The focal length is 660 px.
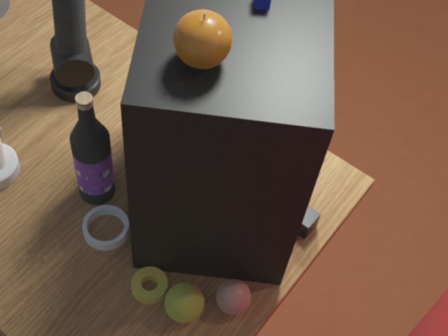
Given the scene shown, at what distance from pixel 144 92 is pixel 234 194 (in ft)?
0.801

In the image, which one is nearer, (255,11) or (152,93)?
(152,93)

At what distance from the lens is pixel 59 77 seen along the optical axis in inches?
58.15

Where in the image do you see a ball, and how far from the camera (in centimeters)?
[233, 297], 123.6 centimeters

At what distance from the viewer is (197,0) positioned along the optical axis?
1.041 m

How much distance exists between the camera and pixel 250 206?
109.6cm

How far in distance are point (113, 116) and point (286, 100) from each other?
0.691m

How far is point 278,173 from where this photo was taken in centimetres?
101.0

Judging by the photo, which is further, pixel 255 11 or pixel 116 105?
pixel 116 105

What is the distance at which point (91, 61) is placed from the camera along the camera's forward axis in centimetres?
147.9

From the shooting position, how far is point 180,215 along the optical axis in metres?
1.141

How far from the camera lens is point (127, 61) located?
163.7 centimetres

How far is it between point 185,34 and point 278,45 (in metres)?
0.164

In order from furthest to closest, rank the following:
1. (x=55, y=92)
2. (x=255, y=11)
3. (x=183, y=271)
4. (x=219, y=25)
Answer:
(x=55, y=92) → (x=183, y=271) → (x=255, y=11) → (x=219, y=25)

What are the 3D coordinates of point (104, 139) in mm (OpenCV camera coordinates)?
(-225, -53, 1252)

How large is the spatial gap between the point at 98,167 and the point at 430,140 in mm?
1824

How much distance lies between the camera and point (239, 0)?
3.440 feet

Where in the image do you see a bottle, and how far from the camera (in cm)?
[92,154], 124.9 cm

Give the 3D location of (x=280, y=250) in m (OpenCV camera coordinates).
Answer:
(0.103, 0.151, 1.210)
